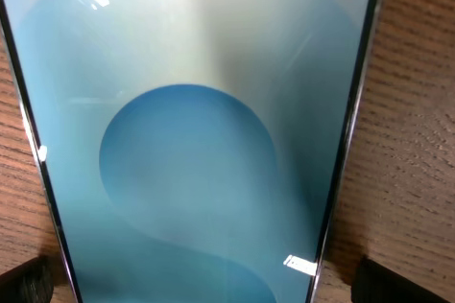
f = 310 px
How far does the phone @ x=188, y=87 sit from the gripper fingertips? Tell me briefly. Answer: Distance from the claw tips to the phone @ x=188, y=87 is estimated at 0.058 m.
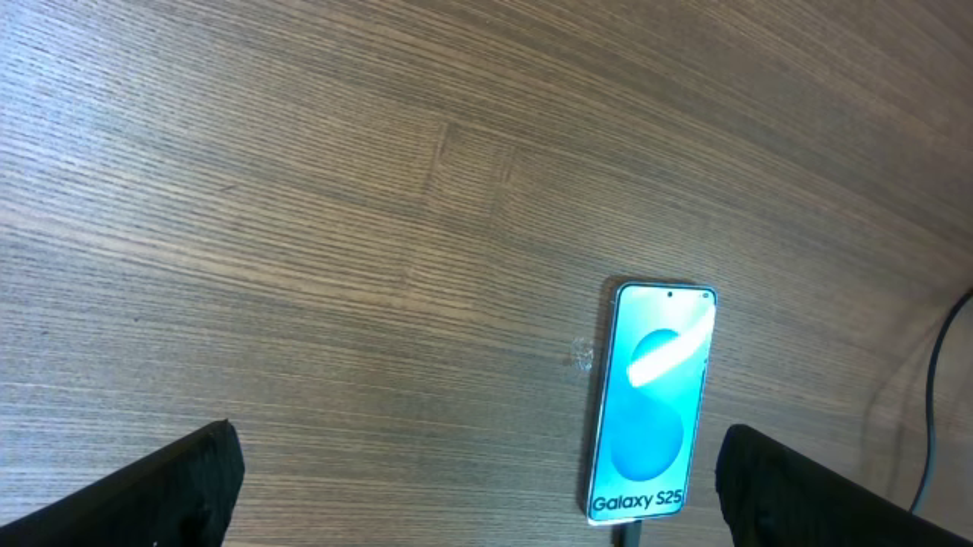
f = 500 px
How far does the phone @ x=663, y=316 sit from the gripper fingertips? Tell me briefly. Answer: Distance from the claw tips to the phone @ x=663, y=316 is estimated at 0.216 m.
